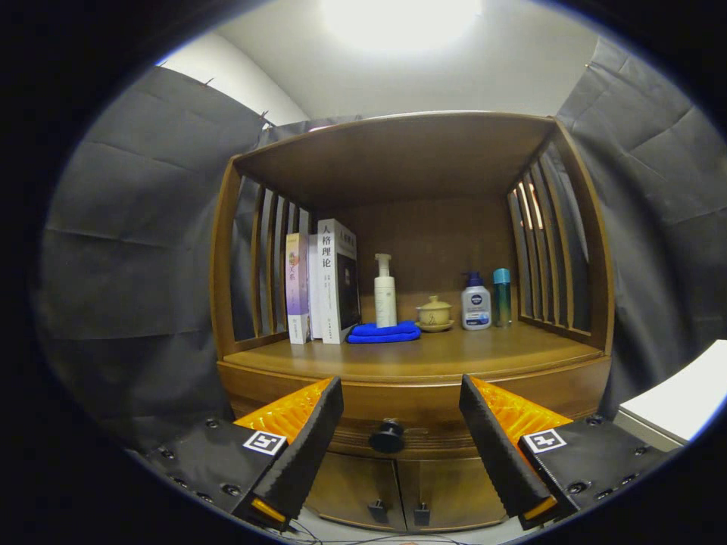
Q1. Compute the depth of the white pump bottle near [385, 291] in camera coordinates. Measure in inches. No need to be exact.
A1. Estimated at 20 in.

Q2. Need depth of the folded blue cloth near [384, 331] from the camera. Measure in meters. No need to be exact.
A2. I'd estimate 0.44 m.

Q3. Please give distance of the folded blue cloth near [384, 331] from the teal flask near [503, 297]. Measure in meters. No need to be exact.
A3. Close to 0.26 m.

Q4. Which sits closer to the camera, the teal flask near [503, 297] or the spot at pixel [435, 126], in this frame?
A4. The spot at pixel [435, 126] is the nearer one.

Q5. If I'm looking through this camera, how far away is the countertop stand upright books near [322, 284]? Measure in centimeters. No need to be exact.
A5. It's roughly 46 cm from the lens.

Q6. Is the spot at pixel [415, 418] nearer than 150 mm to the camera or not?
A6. no

